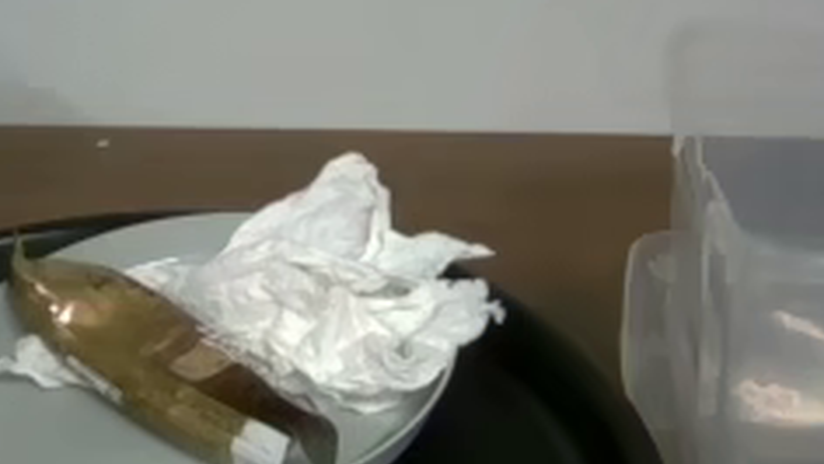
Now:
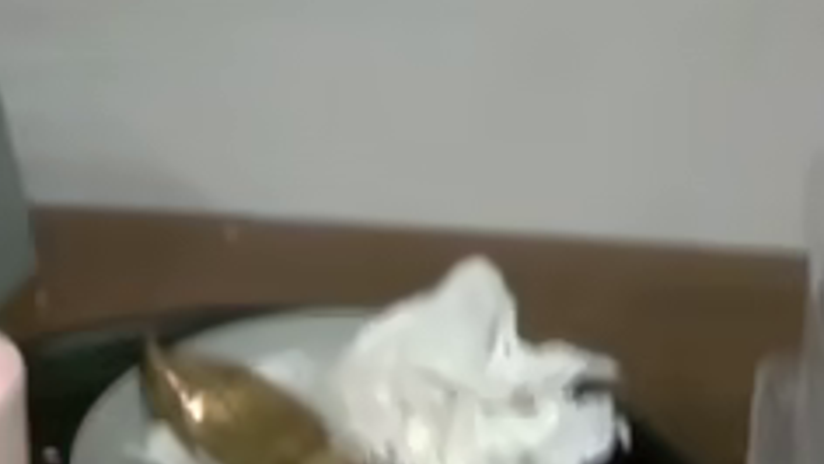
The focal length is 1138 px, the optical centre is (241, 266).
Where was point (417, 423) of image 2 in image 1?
[292, 317]
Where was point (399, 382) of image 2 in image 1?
[274, 278]
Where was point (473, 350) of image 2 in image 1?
[347, 243]
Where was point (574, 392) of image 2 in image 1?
[449, 279]
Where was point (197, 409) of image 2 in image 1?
[67, 319]
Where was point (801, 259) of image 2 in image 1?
[667, 139]
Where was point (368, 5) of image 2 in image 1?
out of view
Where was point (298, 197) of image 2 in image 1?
[171, 104]
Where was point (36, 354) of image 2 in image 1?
out of view
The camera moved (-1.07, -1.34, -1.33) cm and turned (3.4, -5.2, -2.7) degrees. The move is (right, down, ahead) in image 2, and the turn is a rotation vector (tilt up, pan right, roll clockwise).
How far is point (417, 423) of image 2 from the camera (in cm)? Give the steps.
Same point in image 1: (292, 317)
Lens distortion: small
With the camera's turn undone = (292, 317) rotated by (-3.4, 5.2, 2.7) degrees = (393, 390)
Parallax in y = 390 − 423 = -33 px
Pixels from centre = 390 − 266 = 124 px
Depth = (focal length × move down − pixels from centre × move ahead) ÷ parallax = (1138 × (-1.34) − 124 × (-1.33)) ÷ (-33) = (-1524.92 − (-164.92)) ÷ (-33) = -1360 ÷ (-33) = 41.2 cm
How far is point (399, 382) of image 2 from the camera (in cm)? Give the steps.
Same point in image 1: (274, 278)
Lens distortion: small
With the camera's turn undone = (274, 278) rotated by (-3.4, 5.2, 2.7) degrees = (376, 350)
Parallax in y = 350 − 382 = -32 px
Pixels from centre = 350 − 266 = 84 px
Depth = (focal length × move down − pixels from centre × move ahead) ÷ parallax = (1138 × (-1.34) − 84 × (-1.33)) ÷ (-32) = (-1524.92 − (-111.72)) ÷ (-32) = -1413.2 ÷ (-32) = 44.2 cm
